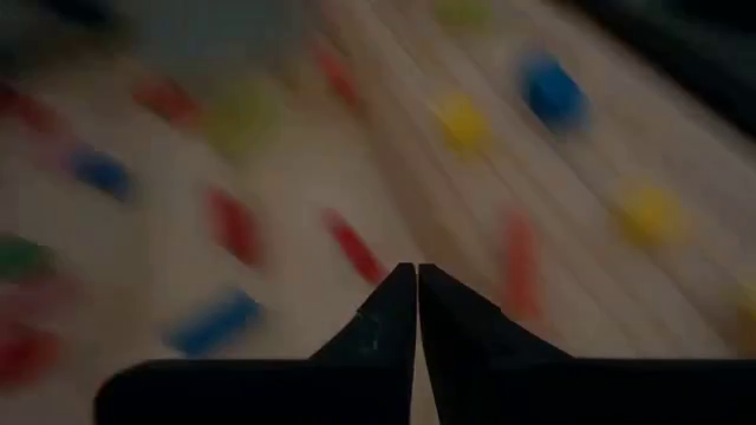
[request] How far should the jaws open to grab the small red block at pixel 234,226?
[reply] About 3.7 centimeters.
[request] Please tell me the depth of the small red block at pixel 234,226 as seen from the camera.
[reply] 33.1 centimeters from the camera.
